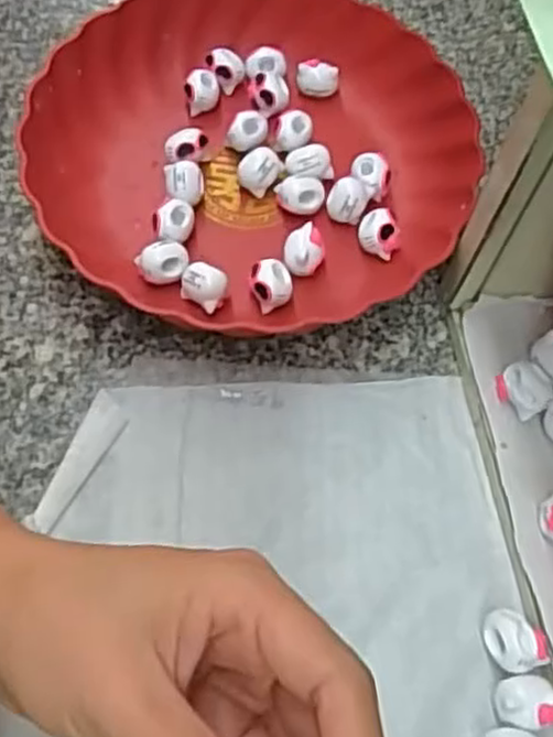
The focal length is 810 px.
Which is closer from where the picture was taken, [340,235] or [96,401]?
[96,401]

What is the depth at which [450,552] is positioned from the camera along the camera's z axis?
381 millimetres

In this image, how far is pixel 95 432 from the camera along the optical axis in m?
0.396

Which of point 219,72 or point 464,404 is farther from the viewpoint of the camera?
point 219,72

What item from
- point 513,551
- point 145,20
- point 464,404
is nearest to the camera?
point 513,551

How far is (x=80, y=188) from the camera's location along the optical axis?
1.503ft

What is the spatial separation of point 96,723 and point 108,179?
0.343m

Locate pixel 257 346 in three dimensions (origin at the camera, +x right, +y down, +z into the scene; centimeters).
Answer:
(-1.0, -1.3, 42.4)

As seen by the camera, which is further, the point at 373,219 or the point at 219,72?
the point at 219,72

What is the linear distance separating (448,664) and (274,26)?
36.6cm

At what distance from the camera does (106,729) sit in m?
0.192

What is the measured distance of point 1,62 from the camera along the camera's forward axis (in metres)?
0.509

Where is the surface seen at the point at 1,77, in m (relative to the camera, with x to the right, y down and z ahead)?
(-0.177, -0.187, 0.503)

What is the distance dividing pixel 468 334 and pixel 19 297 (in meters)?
0.236

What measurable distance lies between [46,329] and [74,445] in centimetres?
6.9

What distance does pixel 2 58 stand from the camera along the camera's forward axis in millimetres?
510

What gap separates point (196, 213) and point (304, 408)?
5.27 inches

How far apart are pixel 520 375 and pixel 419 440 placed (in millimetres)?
58

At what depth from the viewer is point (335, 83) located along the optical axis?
0.492 metres

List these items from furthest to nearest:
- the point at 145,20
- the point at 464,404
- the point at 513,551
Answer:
the point at 145,20, the point at 464,404, the point at 513,551

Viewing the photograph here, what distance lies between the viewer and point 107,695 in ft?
0.632

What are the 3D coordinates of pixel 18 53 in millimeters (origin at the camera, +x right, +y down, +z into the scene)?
(-170, -207, 513)

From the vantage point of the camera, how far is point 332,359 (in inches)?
16.72
